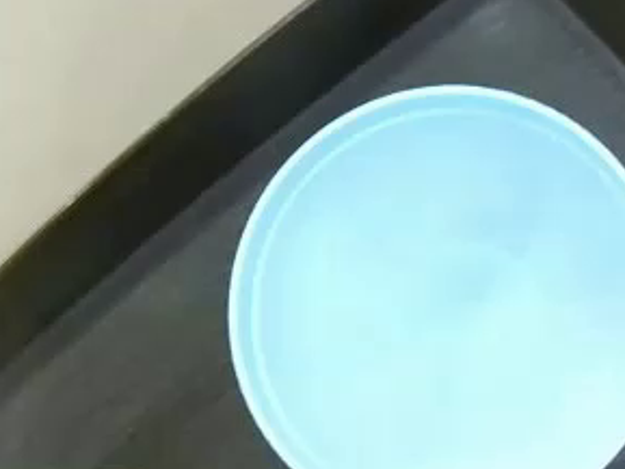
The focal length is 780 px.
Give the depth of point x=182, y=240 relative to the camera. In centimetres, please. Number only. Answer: 27.4
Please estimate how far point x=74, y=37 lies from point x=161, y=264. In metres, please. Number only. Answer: 0.106
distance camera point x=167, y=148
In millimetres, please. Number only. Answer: 265
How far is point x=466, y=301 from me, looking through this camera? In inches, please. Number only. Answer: 7.4
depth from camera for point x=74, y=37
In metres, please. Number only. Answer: 0.308
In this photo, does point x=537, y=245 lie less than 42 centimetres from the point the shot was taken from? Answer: Yes
